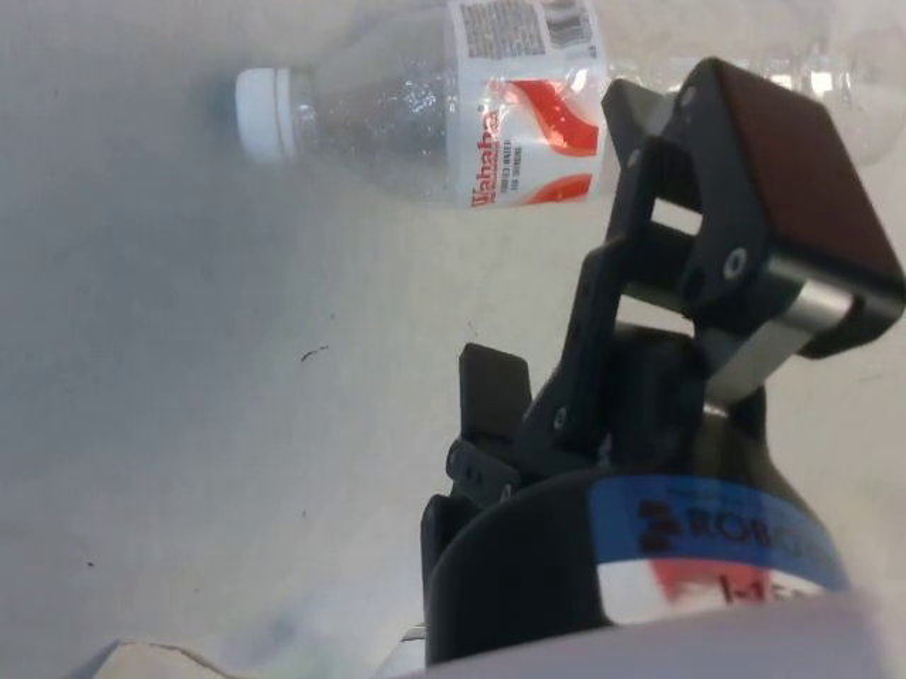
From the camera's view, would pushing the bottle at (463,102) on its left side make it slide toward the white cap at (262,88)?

no

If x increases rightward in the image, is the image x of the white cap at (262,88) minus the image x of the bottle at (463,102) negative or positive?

negative

